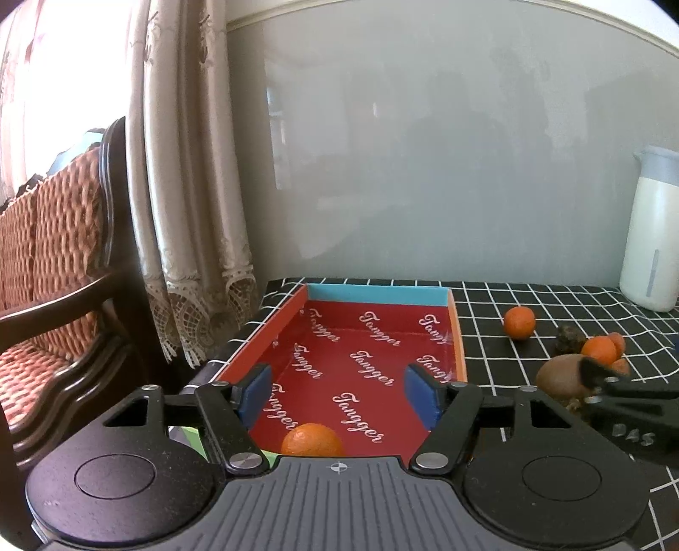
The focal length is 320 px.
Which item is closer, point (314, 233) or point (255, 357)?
point (255, 357)

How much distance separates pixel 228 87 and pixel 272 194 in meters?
0.223

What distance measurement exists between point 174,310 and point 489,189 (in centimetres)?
57.0

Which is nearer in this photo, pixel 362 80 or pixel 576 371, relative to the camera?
pixel 576 371

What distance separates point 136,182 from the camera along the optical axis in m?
0.428

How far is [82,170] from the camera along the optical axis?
1.629 ft

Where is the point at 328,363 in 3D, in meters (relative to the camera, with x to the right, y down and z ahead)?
(-0.012, 0.069, 0.312)

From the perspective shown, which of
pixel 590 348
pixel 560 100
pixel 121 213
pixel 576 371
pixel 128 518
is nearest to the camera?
pixel 128 518

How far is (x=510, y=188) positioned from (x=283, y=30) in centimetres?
49.9

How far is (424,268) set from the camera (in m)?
0.533

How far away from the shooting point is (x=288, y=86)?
18.66 inches

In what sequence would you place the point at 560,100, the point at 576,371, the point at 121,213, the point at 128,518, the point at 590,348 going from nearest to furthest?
1. the point at 128,518
2. the point at 576,371
3. the point at 590,348
4. the point at 560,100
5. the point at 121,213

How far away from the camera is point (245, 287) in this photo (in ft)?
1.870

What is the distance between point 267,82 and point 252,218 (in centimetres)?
26.8

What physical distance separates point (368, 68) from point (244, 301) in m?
0.474

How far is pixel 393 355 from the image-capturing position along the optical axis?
317 mm

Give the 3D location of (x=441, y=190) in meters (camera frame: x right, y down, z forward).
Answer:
(0.165, -0.170, 0.481)

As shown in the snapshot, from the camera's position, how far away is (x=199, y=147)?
483 mm

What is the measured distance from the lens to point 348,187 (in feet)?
1.703

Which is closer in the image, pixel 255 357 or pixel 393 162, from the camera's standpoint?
pixel 255 357

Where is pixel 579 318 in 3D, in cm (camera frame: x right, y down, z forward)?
(33.3, 3.4, 35.0)

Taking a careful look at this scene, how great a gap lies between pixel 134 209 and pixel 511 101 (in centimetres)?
65.3

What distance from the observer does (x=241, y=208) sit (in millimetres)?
533
